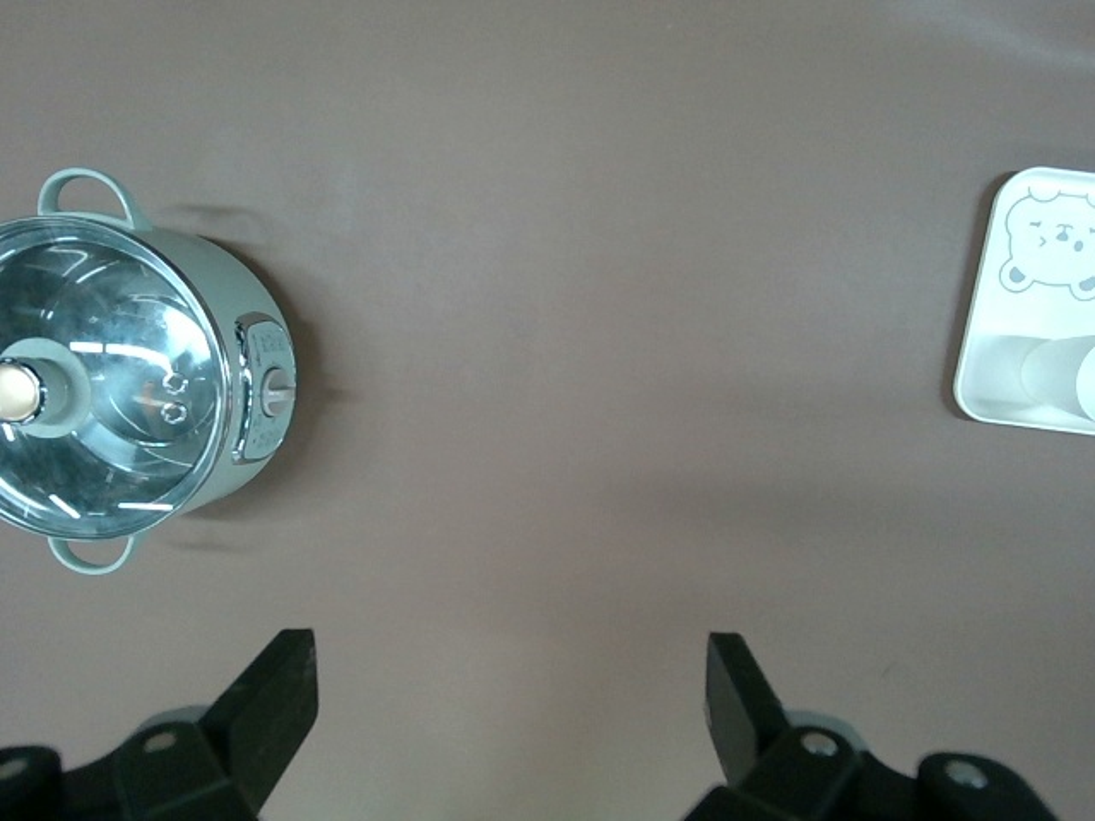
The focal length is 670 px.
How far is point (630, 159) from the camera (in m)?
0.581
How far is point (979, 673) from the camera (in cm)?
64.1
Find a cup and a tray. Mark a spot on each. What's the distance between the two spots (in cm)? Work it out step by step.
Cup: pixel (1065, 373), depth ~ 53.1 cm
Tray: pixel (979, 342), depth ~ 58.9 cm
Offset across the image ~ 4.5 cm
Depth offset = 58.9 - 53.1 = 5.8 cm
Total distance = sqrt(offset across the image**2 + depth offset**2) = sqrt(4.5**2 + 5.8**2) = 7.3 cm
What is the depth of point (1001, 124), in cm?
56.5
